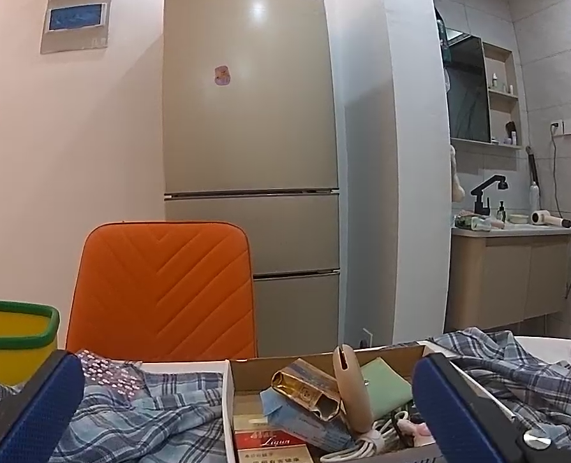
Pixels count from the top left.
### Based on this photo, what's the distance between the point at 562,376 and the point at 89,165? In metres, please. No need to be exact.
1.64 metres

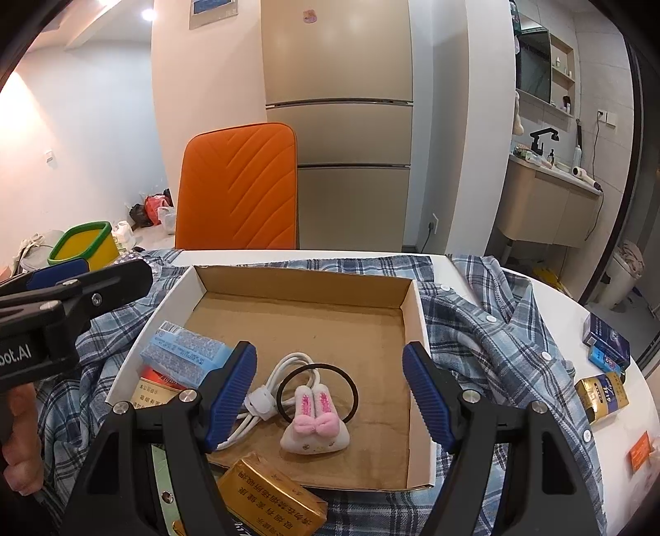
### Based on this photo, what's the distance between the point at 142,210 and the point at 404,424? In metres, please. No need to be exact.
3.07 metres

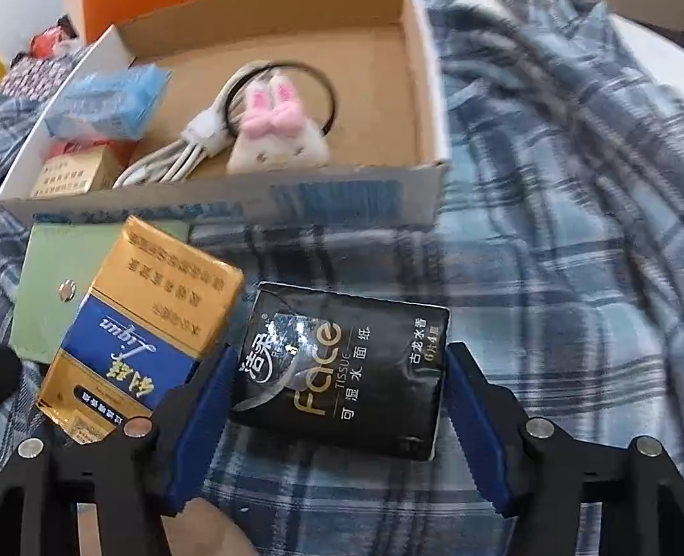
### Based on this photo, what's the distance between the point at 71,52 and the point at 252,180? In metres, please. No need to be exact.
0.38 metres

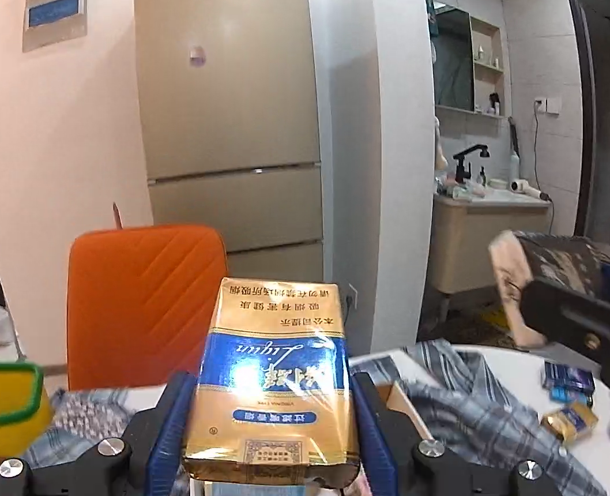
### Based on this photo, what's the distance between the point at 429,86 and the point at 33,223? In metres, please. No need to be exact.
1.74 metres

